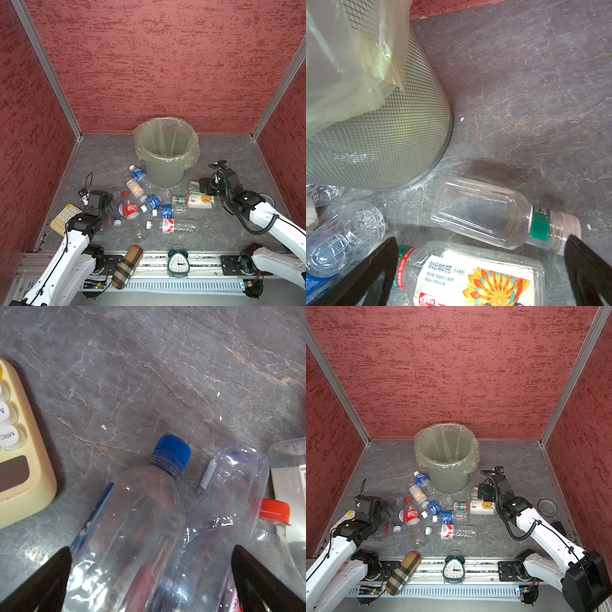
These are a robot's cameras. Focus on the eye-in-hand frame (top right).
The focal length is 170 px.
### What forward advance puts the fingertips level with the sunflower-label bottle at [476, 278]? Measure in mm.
33mm.

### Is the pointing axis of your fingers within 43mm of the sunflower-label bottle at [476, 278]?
No.

